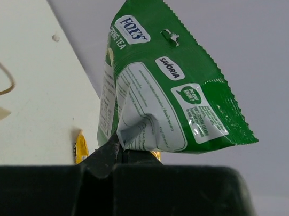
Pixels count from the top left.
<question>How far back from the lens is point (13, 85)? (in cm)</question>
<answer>It's roughly 51.4cm from the lens.</answer>
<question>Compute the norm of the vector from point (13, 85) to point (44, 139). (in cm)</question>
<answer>They're about 16.7cm apart.</answer>
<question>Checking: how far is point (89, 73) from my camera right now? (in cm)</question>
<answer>Point (89, 73) sits about 78.2cm away.</answer>
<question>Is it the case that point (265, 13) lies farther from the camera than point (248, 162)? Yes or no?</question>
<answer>No.</answer>
